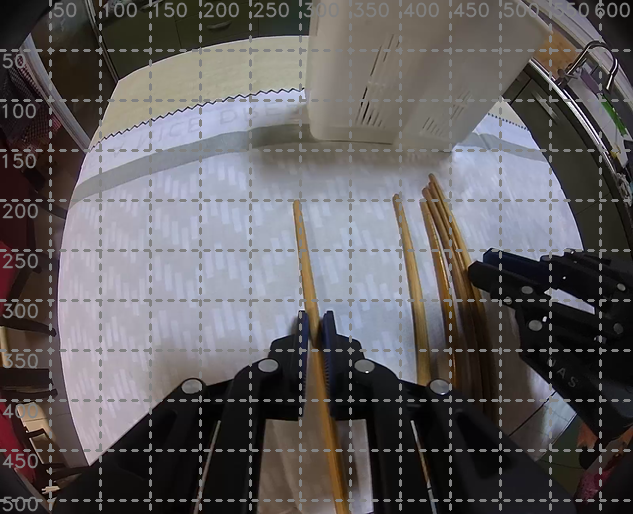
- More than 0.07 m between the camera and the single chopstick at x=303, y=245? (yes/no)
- Yes
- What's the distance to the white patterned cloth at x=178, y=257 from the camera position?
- 0.130 m
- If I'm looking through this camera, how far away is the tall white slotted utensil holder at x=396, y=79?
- 0.107 m
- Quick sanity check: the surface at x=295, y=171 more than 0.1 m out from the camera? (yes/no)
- Yes
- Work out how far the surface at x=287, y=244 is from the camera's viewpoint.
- 0.139 m
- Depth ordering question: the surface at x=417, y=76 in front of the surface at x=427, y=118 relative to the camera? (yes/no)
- Yes
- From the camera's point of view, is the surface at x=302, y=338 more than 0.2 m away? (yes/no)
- No
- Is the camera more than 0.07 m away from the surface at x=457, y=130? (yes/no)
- Yes
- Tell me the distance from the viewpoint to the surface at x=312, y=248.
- 0.140 m
